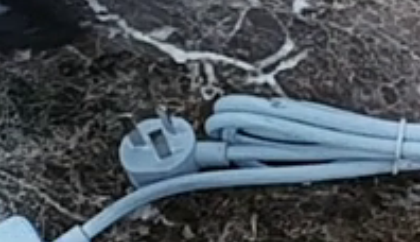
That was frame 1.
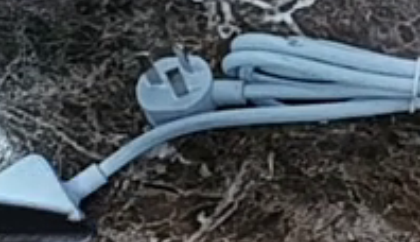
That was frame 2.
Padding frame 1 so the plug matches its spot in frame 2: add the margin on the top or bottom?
Bottom.
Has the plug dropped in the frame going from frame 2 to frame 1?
Yes.
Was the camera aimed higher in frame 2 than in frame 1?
No.
